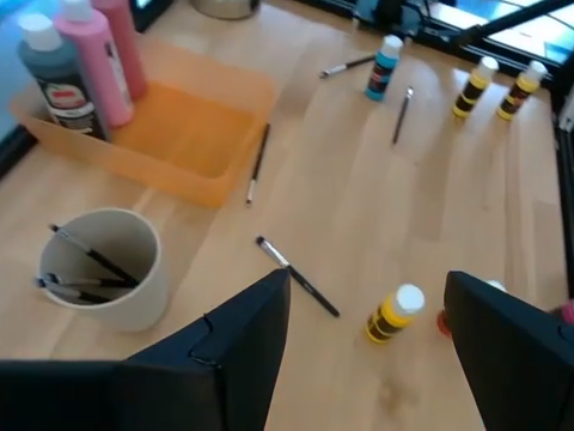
In the camera view, is neither 'the gripper is right of the white cap located at [42, 36]' nor 'the white cap located at [42, 36] is left of the gripper' false?
yes
Suppose the picture is rotated 270 degrees clockwise. Is the cup then in the top or bottom half?
bottom
Scrolling through this picture from its lower end, which of the cup or the white cap located at [42, 36] do you come across first?
the cup
